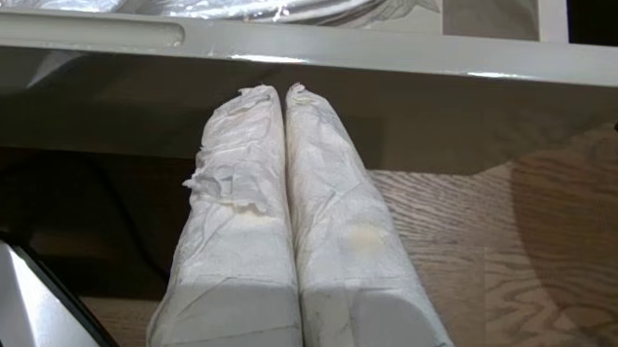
The estimated depth of the spot at pixel column 356, row 24 from the camera is 49 cm.
Between the spot at pixel column 362, row 137 and the spot at pixel column 537, row 174, the one lying at greater depth is the spot at pixel column 537, row 174.
The camera is separated from the spot at pixel column 139, row 245 by 82 cm.
The 3D distance between the spot at pixel column 139, row 245 and the spot at pixel column 356, row 24 comes to 47 cm.
The photo places the spot at pixel column 158, row 224 at a depth of 82 cm.
